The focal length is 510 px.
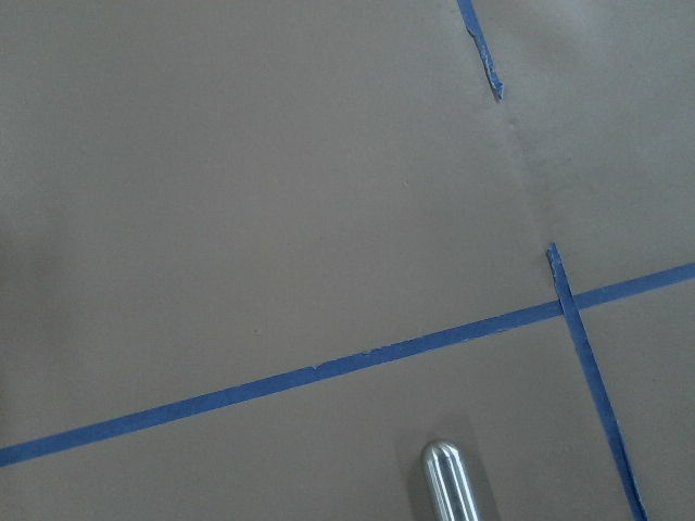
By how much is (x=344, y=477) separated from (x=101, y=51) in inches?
12.52

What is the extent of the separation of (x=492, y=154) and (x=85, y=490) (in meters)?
0.32

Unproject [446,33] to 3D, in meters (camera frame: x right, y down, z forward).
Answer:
(0.070, -0.164, 0.359)

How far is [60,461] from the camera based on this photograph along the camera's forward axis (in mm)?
287

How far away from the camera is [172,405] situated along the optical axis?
11.70 inches

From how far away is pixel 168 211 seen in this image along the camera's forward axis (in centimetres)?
32.1

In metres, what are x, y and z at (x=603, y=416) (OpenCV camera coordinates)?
(0.157, 0.094, 0.310)

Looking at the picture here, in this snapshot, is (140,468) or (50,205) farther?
(50,205)

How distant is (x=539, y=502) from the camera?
298 mm

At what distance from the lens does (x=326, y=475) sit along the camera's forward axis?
0.965 feet

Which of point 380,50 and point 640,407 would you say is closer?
point 640,407

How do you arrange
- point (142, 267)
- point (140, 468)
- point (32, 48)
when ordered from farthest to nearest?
point (32, 48), point (142, 267), point (140, 468)

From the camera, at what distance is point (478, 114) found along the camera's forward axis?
348 mm

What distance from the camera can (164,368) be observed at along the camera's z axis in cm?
30.1

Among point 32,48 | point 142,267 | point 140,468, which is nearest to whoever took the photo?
point 140,468

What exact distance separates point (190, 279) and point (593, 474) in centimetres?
27.2

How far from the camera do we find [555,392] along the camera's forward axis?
0.31 metres

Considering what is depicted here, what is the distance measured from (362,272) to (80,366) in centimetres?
17.7

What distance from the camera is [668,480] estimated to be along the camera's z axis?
12.00 inches

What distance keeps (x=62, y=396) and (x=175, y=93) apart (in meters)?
0.20

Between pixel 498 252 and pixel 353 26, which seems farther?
pixel 353 26

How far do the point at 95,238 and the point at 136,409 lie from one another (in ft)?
0.36

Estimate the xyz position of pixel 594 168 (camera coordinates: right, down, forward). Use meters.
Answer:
(0.168, -0.065, 0.345)
